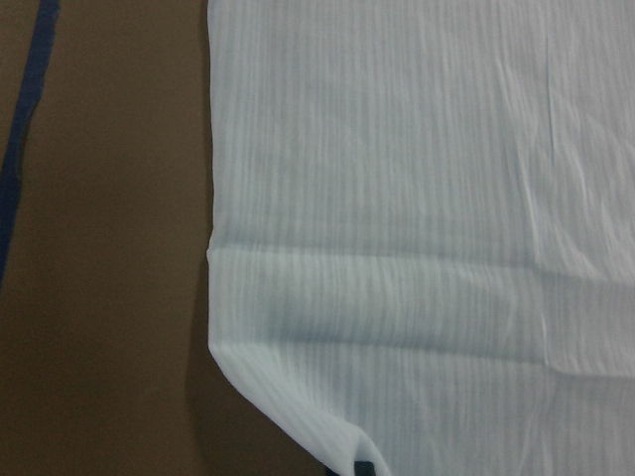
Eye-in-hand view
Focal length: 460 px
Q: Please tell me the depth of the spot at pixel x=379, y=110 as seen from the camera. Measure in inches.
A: 8.7 in
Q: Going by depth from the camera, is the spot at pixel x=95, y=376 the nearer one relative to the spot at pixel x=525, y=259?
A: Yes
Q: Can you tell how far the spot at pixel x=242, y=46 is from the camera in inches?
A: 8.8 in
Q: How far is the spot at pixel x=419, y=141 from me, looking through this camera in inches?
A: 8.7 in
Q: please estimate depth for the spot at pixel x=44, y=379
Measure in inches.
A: 7.0 in
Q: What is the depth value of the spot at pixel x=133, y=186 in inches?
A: 7.9 in
